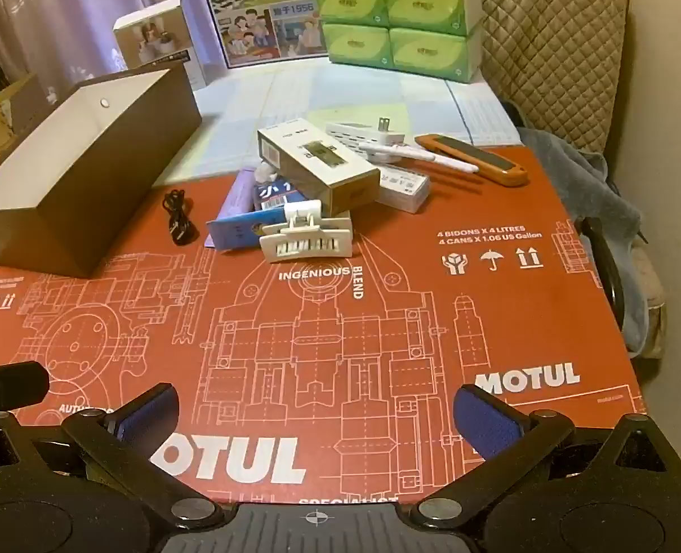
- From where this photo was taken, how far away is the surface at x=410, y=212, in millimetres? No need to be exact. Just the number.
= 434
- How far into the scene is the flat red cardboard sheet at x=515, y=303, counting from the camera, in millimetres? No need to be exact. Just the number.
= 346
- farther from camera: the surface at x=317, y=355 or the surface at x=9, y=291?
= surface at x=9, y=291
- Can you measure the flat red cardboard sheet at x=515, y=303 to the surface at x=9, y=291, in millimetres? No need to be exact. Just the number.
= 613
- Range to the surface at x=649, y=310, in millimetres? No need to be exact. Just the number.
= 680
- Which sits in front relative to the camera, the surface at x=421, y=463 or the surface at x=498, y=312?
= surface at x=421, y=463
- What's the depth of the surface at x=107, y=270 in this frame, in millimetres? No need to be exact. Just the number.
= 443
